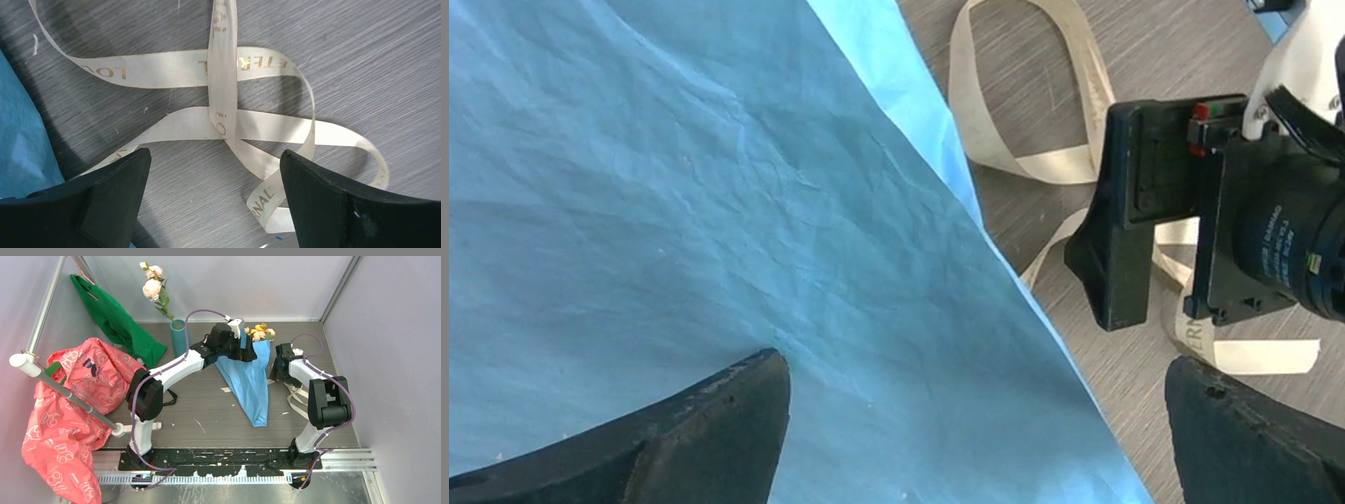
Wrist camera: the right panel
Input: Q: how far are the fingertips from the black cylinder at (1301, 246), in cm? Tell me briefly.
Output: The straight-line distance between the gripper tips and the black cylinder at (1301, 246) is 14 cm.
